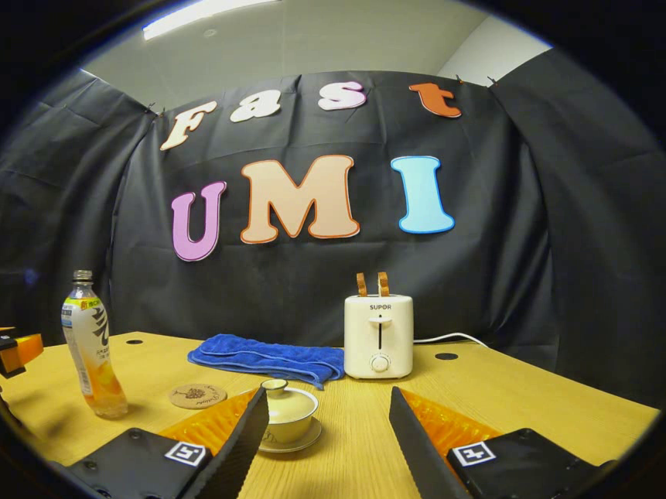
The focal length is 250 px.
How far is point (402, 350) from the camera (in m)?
0.425
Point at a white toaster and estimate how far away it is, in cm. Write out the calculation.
Location: (379, 319)
Edges: (344, 336), (412, 336)
Apparent size = 412 - 344 = 68 px
Physical size ≈ 12.6 cm
Distance = focal length · physical size / apparent size = 250 · 12.6 / 68 = 46.3 cm
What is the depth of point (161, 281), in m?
0.832
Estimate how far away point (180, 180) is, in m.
0.840
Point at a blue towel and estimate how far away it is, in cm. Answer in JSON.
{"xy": [227, 353], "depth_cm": 49.9}
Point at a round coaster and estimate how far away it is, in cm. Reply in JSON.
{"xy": [196, 395], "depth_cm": 31.5}
